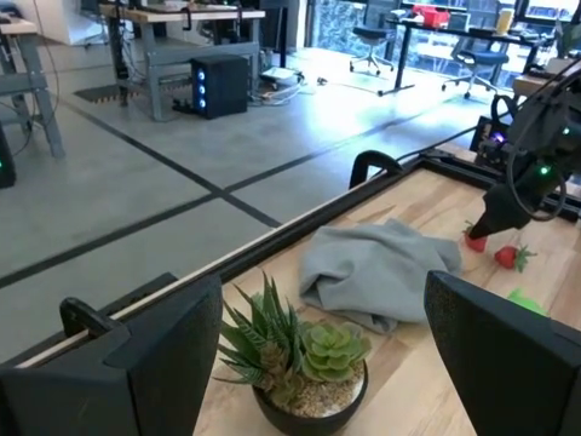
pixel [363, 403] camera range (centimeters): 37.8
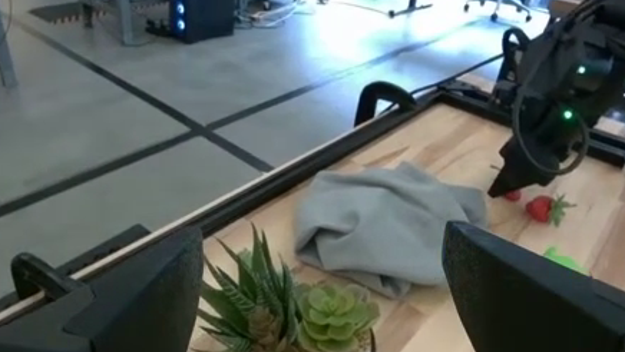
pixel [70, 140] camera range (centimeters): 222.4
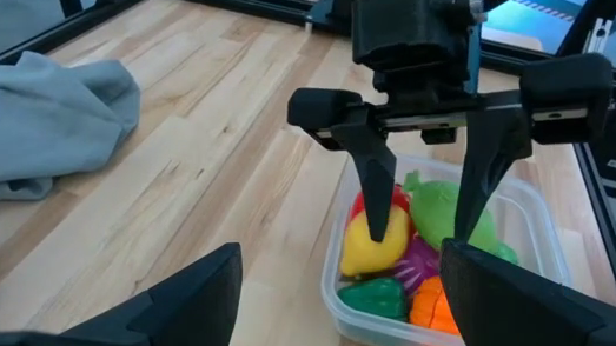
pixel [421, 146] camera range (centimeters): 47.7
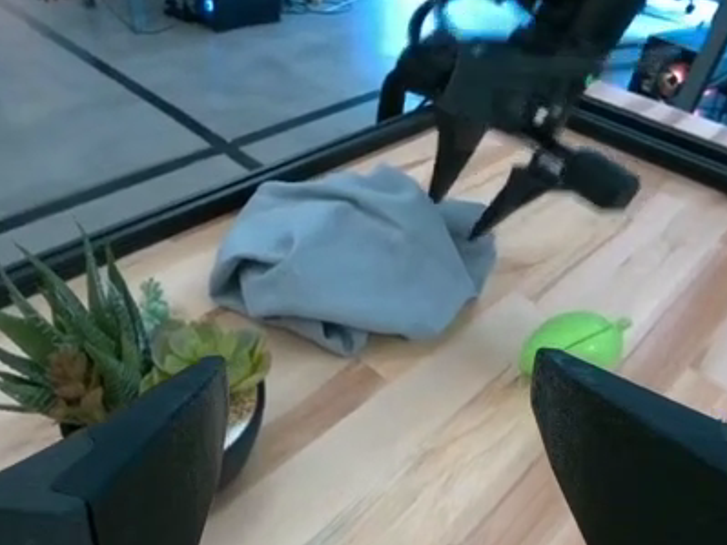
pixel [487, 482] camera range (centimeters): 34.9
